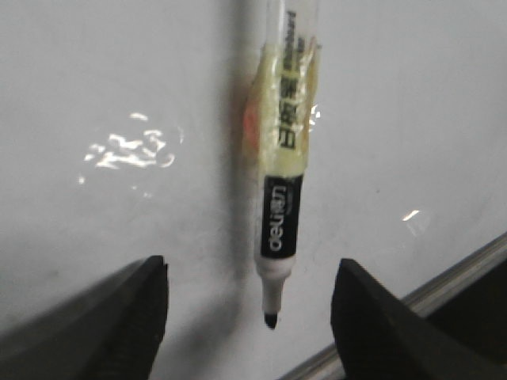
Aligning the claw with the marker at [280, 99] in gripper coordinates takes 0.8 centimetres right and 5.2 centimetres up.
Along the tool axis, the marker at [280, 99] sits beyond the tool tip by 1.6 centimetres.
